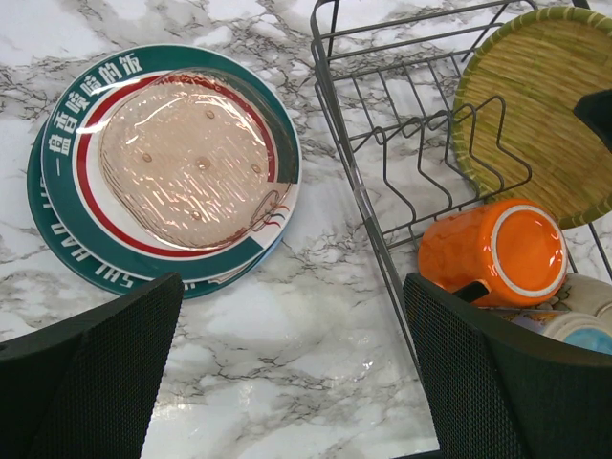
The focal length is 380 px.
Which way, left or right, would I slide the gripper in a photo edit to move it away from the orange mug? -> left
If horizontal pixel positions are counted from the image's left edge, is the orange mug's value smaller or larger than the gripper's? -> larger
